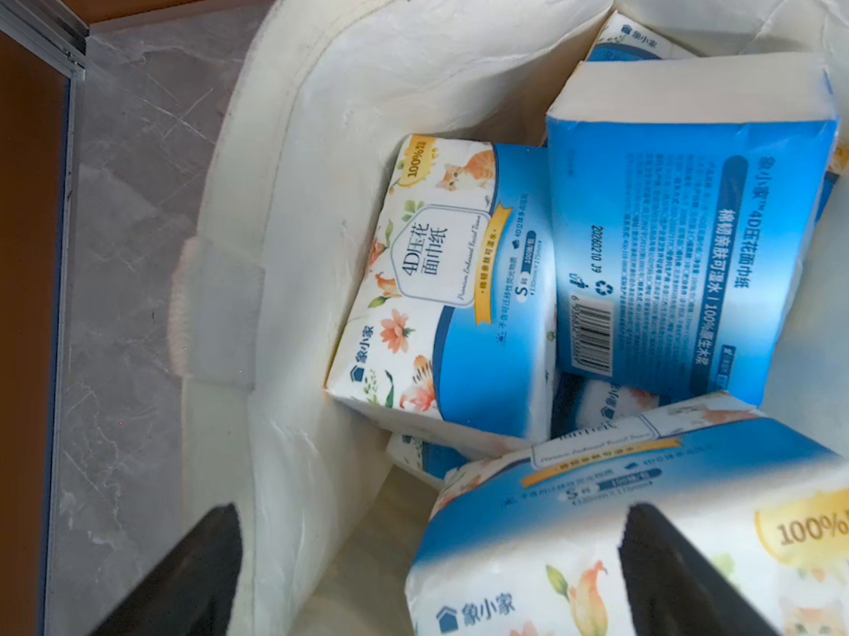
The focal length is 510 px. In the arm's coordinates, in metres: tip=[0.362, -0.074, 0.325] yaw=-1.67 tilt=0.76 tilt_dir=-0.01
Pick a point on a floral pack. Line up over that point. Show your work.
Floral pack: pixel (443, 366)
Spot straight below the gripper: (463, 464)
Error right in the picture: about -0.007 m
Error up in the picture: about 0.037 m
Picture right, in the arm's axes = (cos(yaw), sin(yaw)) = (cos(-1.67), sin(-1.67)) = (-0.099, -0.995)
Picture up, in the arm's axes = (-sin(yaw), cos(yaw)) = (0.995, -0.099)
Move = error right * picture right + error up * picture up = -0.007 * (-0.099, -0.995) + 0.037 * (0.995, -0.099) = (0.038, 0.003) m
Target = tip + move = (0.362, -0.074) + (0.038, 0.003) = (0.400, -0.071) m
Distance to move = sqrt(0.038^2 + 0.003^2) = 0.038 m
Lined up to begin with (within 0.02 m)? 0.038 >= 0.02, so no
